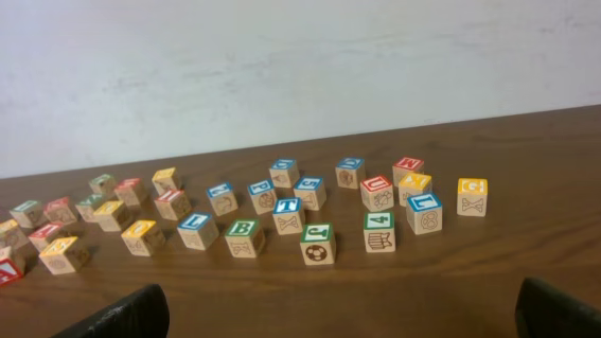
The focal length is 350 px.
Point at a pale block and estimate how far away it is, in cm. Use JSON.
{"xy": [310, 187], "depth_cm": 42.1}
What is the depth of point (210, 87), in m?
0.586
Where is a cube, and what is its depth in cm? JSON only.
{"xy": [244, 236], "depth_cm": 35.8}
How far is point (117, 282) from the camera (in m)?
0.374
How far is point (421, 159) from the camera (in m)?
0.503
